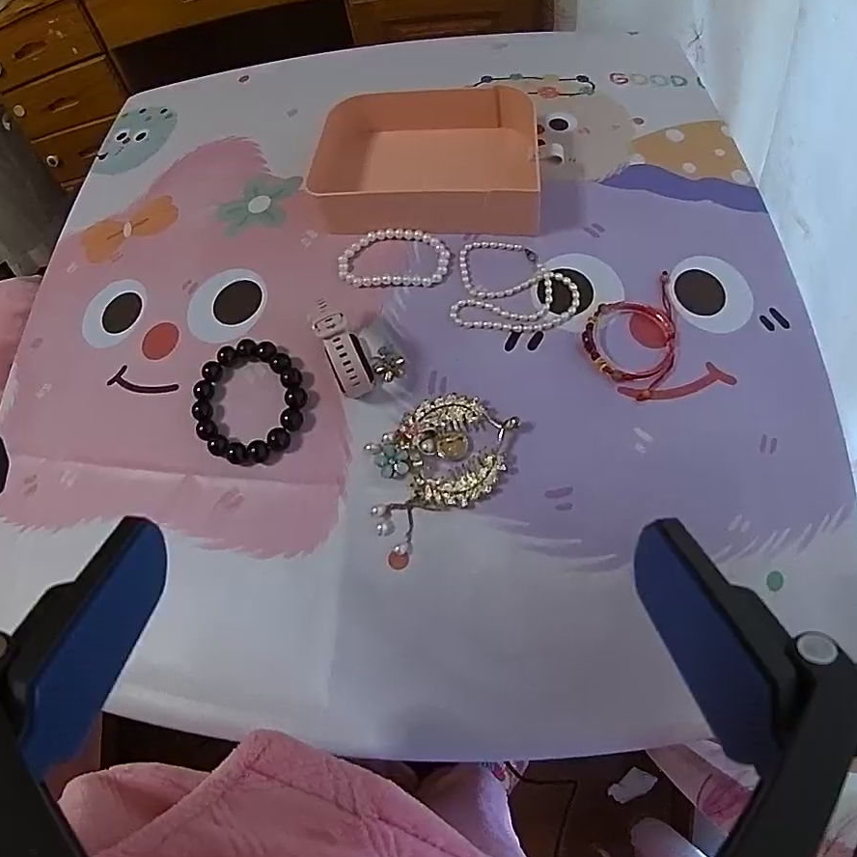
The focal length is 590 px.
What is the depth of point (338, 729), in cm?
28.9
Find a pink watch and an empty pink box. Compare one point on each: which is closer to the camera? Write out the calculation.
Pink watch: pixel (351, 354), depth ~ 40.1 cm
Empty pink box: pixel (427, 163), depth ~ 48.8 cm
Compare the depths: 40.1 < 48.8
Closer to the camera: pink watch
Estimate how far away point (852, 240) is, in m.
0.292
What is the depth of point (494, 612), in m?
0.311
